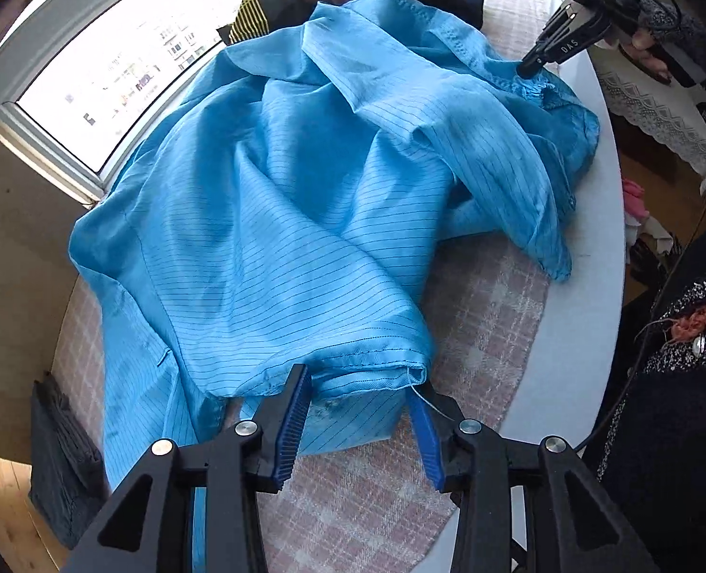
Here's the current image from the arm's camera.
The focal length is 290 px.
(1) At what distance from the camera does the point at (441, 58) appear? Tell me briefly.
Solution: The z-distance from the camera to the point at (441, 58) is 9.9 in.
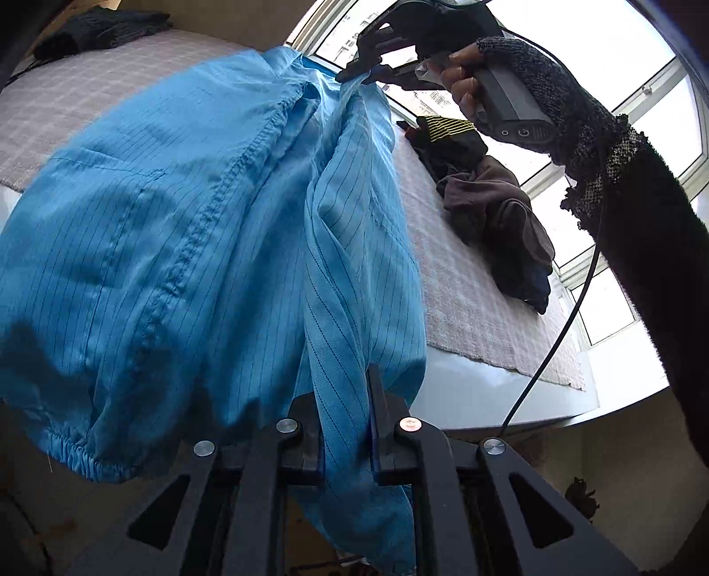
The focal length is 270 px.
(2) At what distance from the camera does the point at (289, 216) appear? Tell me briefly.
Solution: The z-distance from the camera to the point at (289, 216) is 6.4 in.
